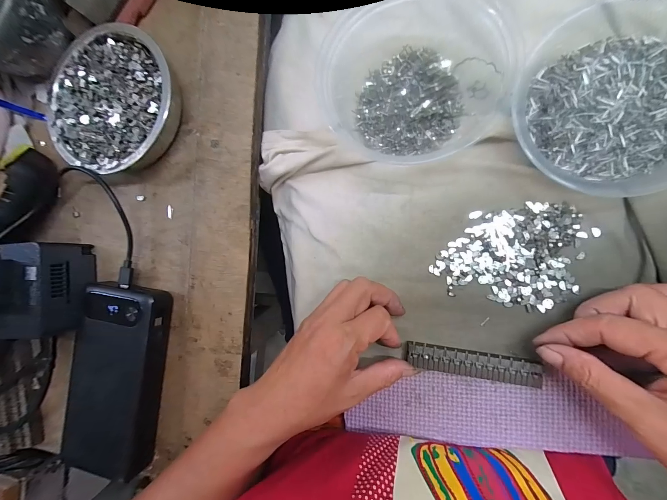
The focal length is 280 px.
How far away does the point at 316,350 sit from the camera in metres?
0.192

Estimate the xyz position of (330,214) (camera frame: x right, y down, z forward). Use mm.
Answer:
(-3, -32, 253)

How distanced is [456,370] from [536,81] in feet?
0.729

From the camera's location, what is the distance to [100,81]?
0.780 ft

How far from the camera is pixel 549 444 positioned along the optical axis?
0.716 ft

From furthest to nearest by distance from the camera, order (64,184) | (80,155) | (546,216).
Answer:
1. (64,184)
2. (80,155)
3. (546,216)

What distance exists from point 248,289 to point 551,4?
34.0 cm

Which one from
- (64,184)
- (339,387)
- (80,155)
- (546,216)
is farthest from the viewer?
(64,184)

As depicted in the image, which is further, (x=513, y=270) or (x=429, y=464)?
(x=513, y=270)

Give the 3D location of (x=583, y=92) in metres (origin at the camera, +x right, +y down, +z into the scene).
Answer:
(0.172, -0.109, 0.196)

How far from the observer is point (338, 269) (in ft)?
0.816

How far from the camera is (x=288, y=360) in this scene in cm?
20.3

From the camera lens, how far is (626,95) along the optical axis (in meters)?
0.189

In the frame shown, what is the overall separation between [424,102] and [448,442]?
27.8 cm

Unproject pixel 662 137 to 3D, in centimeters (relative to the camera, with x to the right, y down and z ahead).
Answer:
(21.4, -7.3, 18.5)

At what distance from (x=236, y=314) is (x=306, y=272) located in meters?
0.070

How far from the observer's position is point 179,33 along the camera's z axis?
0.254m

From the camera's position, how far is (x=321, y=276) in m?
0.256

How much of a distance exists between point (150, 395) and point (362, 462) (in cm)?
18.1

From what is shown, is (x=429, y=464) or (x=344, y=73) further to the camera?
(x=344, y=73)

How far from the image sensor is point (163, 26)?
0.256 metres

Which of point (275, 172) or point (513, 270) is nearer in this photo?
point (513, 270)

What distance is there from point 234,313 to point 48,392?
17.9cm
